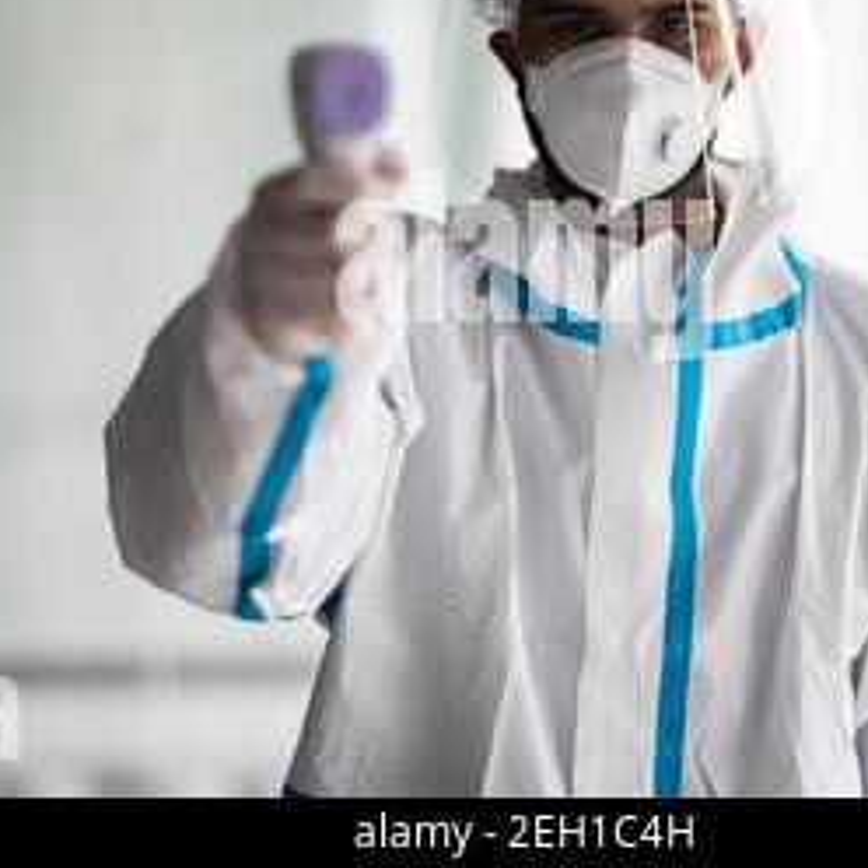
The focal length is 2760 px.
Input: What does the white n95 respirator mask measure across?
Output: 0.1 m
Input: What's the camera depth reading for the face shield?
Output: 1.7 m
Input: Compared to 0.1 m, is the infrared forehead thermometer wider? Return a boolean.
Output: False
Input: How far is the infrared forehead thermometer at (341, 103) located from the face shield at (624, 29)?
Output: 0.3 m
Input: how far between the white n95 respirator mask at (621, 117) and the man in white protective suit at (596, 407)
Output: 0.2 m
